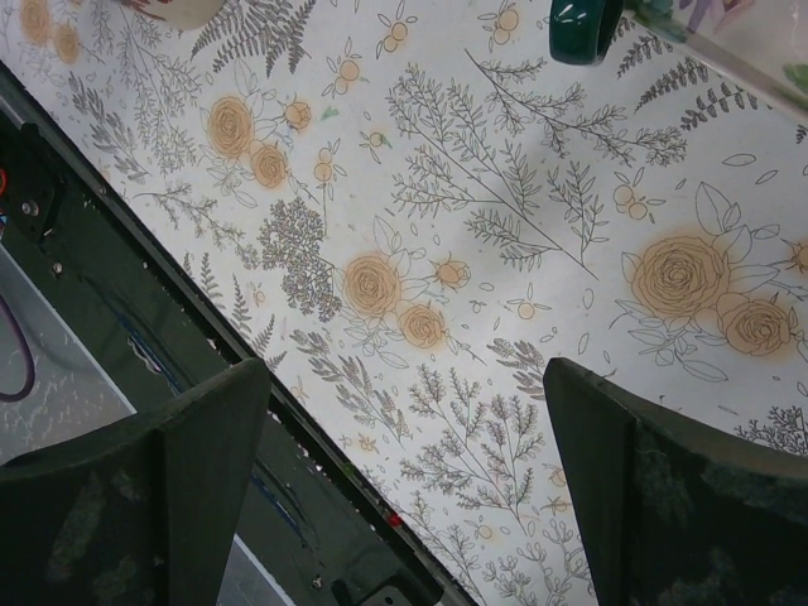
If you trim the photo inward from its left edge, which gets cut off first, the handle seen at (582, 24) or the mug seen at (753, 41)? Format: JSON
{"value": "the handle"}
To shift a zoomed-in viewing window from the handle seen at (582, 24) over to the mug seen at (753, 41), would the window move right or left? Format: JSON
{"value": "right"}
